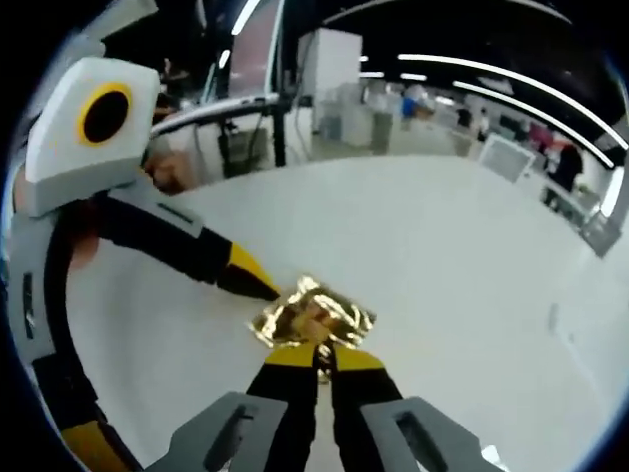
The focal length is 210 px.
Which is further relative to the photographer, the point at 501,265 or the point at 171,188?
the point at 171,188

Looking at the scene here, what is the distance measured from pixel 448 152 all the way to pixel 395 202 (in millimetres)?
2190

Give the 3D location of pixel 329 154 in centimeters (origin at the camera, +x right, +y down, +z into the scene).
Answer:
(19.0, -108.3, 267.2)

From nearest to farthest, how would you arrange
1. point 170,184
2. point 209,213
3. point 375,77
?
point 209,213, point 170,184, point 375,77

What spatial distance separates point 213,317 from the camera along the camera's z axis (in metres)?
0.133

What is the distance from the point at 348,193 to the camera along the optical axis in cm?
28.9

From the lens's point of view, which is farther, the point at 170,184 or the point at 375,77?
the point at 375,77

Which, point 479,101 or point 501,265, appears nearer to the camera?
point 501,265

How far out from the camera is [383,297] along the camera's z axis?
0.492 feet

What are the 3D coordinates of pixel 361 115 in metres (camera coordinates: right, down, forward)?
(0.693, -1.859, 2.829)

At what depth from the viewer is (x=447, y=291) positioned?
151mm

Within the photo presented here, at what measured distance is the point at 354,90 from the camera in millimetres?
2922

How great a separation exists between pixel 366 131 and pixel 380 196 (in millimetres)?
3122

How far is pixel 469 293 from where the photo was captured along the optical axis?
0.483ft

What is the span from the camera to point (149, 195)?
9.8 centimetres

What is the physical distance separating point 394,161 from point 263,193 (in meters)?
0.313

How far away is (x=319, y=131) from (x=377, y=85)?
155.8 cm

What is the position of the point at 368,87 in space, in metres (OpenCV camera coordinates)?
(1.004, -2.932, 3.326)

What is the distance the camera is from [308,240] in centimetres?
20.5

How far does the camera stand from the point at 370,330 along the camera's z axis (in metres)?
0.128

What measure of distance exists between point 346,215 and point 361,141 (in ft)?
10.571

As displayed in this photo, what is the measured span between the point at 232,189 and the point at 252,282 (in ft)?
0.715

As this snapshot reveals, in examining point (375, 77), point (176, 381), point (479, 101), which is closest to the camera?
point (176, 381)
